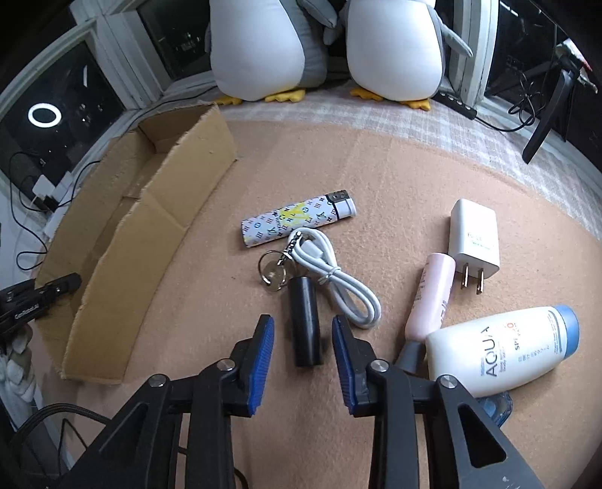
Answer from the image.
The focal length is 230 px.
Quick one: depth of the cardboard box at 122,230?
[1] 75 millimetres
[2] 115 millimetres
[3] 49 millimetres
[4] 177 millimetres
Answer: 2
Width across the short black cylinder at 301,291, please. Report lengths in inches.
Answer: 0.6 inches
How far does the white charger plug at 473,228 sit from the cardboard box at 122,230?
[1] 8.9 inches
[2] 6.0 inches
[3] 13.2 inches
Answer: 1
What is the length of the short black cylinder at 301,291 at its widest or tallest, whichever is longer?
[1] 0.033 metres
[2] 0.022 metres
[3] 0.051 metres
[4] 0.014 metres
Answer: 3
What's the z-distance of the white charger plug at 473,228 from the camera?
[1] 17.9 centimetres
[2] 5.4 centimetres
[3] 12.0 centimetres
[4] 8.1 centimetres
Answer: 3
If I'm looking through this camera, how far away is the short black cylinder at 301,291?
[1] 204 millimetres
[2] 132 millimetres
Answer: 2
